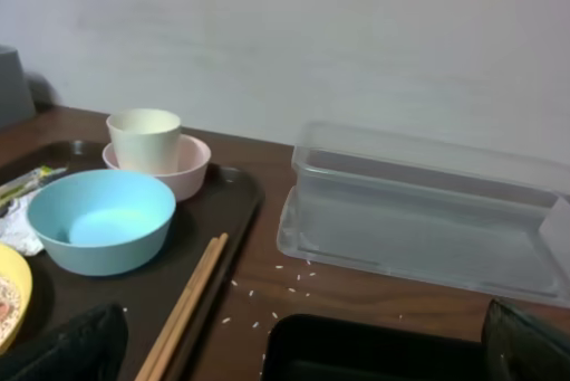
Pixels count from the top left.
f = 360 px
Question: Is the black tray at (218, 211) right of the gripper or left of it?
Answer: Left

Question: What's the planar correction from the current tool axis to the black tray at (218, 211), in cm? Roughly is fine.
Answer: 9 cm left / 12 cm down

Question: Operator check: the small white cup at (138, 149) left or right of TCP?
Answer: Left

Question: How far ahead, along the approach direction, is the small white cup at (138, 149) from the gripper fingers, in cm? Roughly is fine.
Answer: 29 cm

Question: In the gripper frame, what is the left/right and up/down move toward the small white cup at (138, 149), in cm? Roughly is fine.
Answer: 17 cm left / 4 cm down

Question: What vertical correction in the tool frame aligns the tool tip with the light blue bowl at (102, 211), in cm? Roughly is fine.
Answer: 9 cm down

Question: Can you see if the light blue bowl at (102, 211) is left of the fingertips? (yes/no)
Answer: Yes

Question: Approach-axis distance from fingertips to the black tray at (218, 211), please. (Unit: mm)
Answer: 302 mm

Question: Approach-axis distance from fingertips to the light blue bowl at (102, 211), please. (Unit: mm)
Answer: 250 mm

